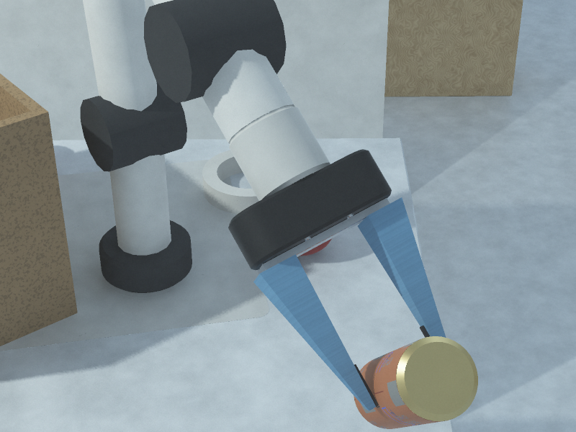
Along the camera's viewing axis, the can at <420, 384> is 0.672 metres out.
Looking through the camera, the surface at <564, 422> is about 2.241 metres away.
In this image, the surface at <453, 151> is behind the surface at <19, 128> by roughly 2.257 metres.
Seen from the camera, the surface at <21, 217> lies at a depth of 0.963 metres.
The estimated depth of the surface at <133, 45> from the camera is 0.964 metres.
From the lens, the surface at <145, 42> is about 0.781 metres away.
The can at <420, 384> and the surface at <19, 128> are 0.436 metres apart.
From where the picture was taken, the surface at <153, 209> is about 1.048 metres away.
